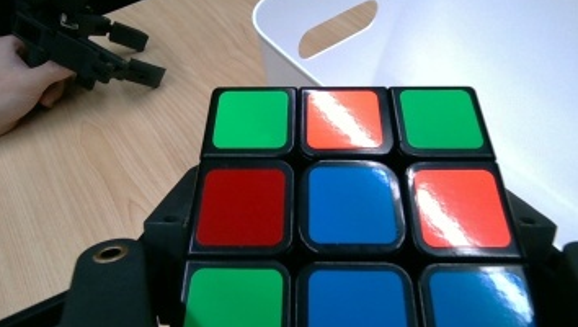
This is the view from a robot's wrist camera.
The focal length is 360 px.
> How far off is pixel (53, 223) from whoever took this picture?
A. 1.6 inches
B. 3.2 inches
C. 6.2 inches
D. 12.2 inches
D
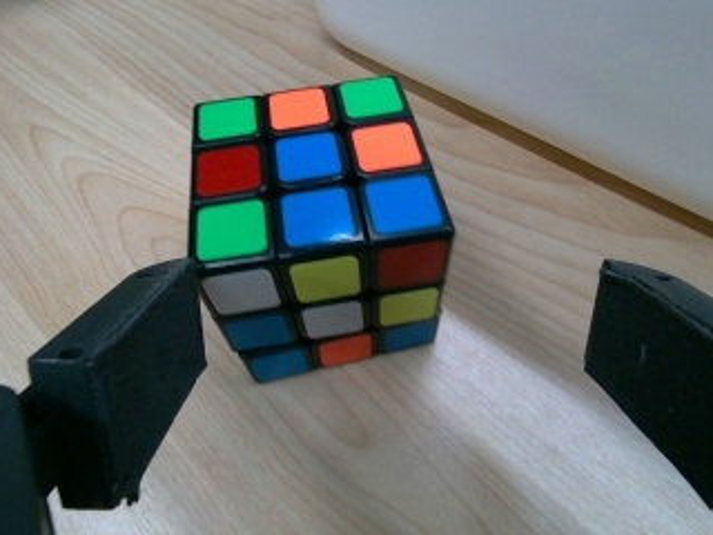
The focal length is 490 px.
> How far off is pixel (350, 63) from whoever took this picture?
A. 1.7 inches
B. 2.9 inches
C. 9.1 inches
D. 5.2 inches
C
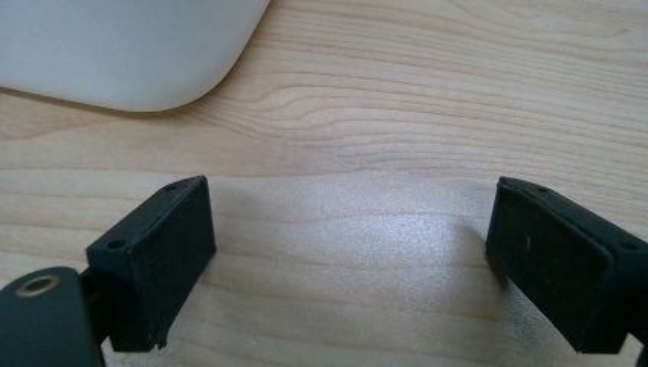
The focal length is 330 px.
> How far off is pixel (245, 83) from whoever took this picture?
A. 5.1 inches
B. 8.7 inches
A
